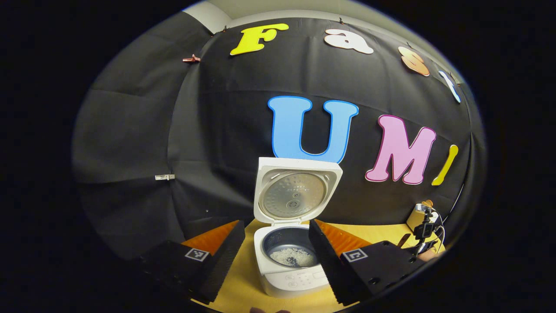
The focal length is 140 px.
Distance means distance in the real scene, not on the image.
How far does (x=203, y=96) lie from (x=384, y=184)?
971 mm

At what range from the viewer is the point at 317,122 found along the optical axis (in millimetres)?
480

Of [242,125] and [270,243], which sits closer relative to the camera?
[270,243]

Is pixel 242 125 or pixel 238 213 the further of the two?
pixel 238 213

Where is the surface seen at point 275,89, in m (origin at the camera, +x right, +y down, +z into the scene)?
(-0.008, -0.313, 0.486)

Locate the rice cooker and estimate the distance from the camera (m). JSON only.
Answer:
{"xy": [288, 243], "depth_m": 0.427}

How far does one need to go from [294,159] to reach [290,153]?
0.18 metres

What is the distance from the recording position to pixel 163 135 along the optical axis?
1.551 feet

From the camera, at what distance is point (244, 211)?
0.74 metres

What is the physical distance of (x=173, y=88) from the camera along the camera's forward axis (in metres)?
0.45

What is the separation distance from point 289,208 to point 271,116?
38.2 centimetres

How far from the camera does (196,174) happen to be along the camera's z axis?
2.025 feet

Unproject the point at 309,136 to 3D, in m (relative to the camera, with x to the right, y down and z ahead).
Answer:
(0.120, -0.095, 0.502)

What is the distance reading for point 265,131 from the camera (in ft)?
1.77

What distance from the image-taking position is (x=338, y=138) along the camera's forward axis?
18.58 inches

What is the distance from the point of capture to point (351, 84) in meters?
0.40

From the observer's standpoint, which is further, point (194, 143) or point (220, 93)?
point (194, 143)

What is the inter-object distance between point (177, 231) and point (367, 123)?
1.04m
